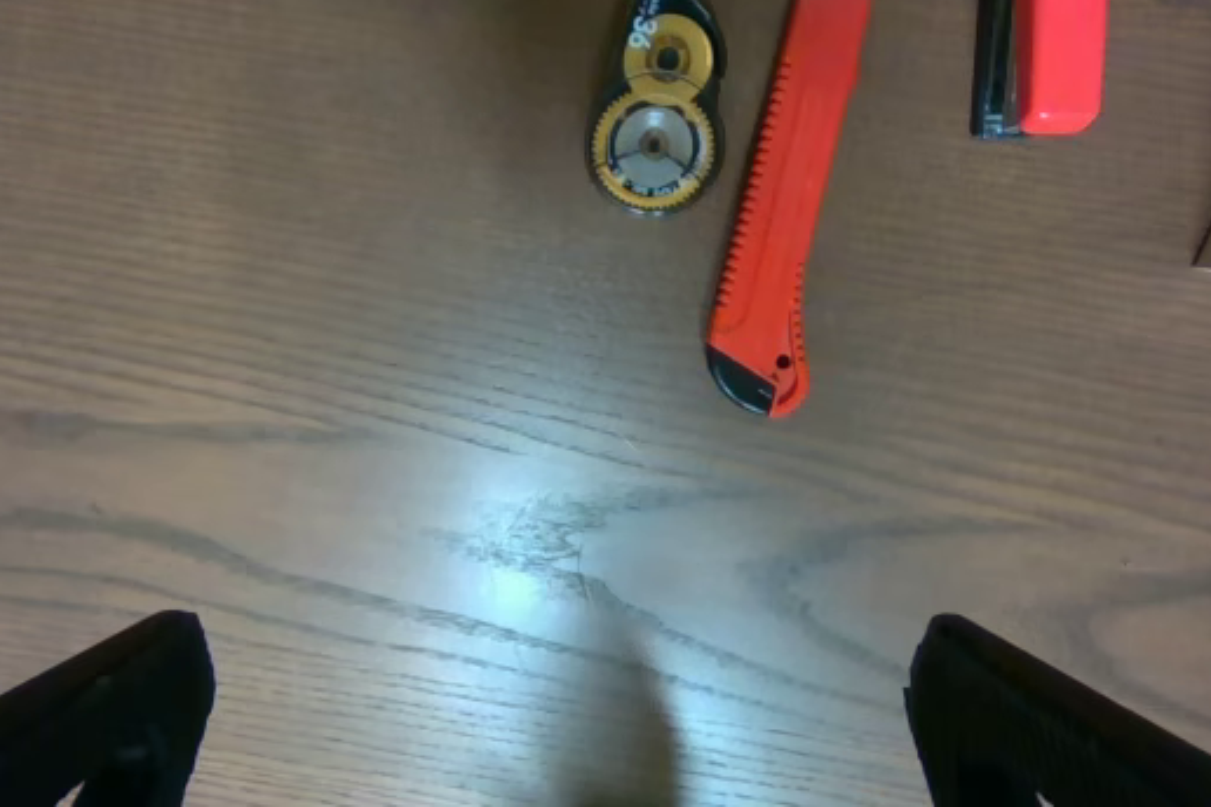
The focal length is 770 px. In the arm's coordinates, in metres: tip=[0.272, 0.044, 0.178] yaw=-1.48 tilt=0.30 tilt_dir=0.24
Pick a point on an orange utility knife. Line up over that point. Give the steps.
Orange utility knife: pixel (759, 360)
Spot straight below the gripper: (572, 396)
Error right in the picture ≈ 0.064 m
Error up in the picture ≈ 0.016 m
Picture right, in the arm's axes = (cos(yaw), sin(yaw)) = (cos(-1.48), sin(-1.48)) = (0.091, -0.996)
Picture up, in the arm's axes = (-sin(yaw), cos(yaw)) = (0.996, 0.091)
Move = error right × picture right + error up × picture up = 0.064 × (0.091, -0.996) + 0.016 × (0.996, 0.091) = (0.022, -0.062) m
Target = tip + move = (0.272, 0.044) + (0.022, -0.062) = (0.294, -0.018) m
Distance to move = √(0.022² + (-0.062)²) = 0.066 m
Lined up to begin with (within 0.02 m)? 0.066 ≥ 0.02, so no
